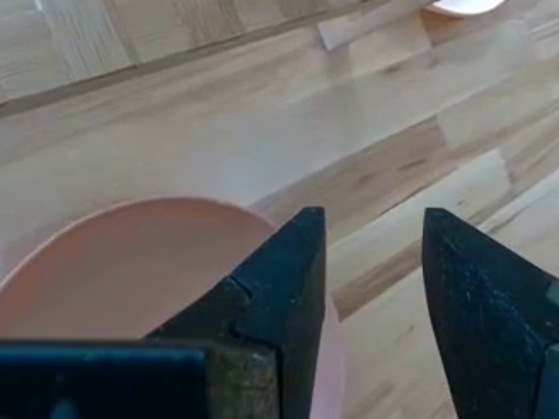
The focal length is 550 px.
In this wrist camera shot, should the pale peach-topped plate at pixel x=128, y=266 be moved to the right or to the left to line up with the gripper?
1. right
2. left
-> 1. right
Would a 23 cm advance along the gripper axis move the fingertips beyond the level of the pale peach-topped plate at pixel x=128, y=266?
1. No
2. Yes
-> 2. Yes
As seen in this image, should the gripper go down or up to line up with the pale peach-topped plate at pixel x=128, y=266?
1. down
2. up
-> 1. down
